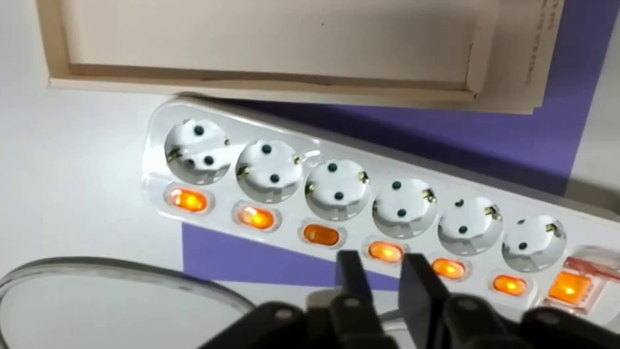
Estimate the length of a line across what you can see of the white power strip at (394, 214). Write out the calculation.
Actual size ≈ 7.6 cm
Opposite edges: (378, 272), (411, 155)
Size in pixels = √((411 - 378)² + (272 - 155)²) = 122 px
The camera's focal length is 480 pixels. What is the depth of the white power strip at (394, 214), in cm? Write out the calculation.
Distance from the camera = focal length × actual size / size in pixels = 480 × 7.6 / 122 = 29.9 cm
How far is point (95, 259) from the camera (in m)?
0.346
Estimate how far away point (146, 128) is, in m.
0.308
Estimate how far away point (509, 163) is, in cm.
31.6
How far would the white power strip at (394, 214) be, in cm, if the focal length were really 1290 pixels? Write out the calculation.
Distance from the camera = focal length × actual size / size in pixels = 1290 × 7.6 / 122 = 80.4 cm
